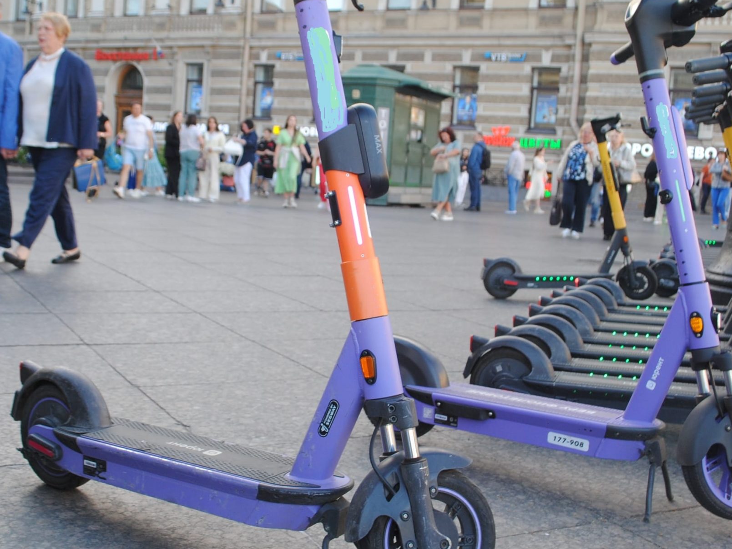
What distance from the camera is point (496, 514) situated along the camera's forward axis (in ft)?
9.93

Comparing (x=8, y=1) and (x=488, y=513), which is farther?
(x=8, y=1)

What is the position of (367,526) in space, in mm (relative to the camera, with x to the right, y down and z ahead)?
(2, 572, 2227)

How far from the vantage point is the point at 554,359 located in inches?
158

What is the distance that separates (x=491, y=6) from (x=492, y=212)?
12.6 m

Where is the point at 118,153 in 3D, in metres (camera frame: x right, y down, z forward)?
(-6.50, -3.17, 25.06)

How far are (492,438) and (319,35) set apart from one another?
2.06m

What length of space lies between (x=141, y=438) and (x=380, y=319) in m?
0.89

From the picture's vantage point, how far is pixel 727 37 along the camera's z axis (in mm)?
28714

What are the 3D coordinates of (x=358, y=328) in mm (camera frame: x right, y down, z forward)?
(-18, 130, 2346)

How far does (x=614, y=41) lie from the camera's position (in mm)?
29896

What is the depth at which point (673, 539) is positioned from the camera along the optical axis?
2.96 meters

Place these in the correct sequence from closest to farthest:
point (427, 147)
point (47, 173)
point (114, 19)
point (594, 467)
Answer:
point (594, 467)
point (47, 173)
point (427, 147)
point (114, 19)

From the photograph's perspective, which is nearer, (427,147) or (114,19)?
(427,147)

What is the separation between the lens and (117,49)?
39.1m

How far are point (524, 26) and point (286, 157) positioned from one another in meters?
15.6

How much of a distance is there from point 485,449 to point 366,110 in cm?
184

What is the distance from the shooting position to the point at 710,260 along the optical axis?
10037 mm

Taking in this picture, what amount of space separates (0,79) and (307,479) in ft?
18.6

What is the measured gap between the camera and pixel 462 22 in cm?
3297

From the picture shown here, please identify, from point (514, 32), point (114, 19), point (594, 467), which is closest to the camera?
point (594, 467)

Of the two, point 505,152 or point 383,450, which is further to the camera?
point 505,152

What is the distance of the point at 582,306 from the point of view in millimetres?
5028
